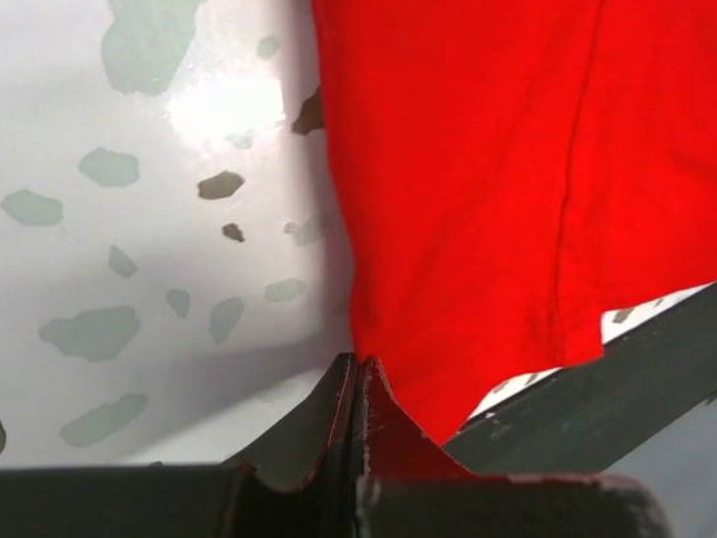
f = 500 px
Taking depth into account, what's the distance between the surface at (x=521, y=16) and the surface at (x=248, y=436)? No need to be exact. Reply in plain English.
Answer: approx 145 millimeters
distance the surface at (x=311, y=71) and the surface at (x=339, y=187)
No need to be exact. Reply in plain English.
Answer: Around 28 millimeters.
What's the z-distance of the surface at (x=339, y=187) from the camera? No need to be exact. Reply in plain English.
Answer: Roughly 127 millimeters.
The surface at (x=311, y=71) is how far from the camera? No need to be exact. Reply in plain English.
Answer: 116 millimeters from the camera.
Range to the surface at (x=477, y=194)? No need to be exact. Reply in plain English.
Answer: The depth is 155 millimeters.
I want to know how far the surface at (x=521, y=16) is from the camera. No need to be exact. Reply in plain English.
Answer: Its depth is about 132 millimeters.
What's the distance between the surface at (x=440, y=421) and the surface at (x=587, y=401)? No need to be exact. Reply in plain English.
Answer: That's roughly 122 millimeters.
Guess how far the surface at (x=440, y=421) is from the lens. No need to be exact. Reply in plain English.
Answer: Its depth is about 182 millimeters.
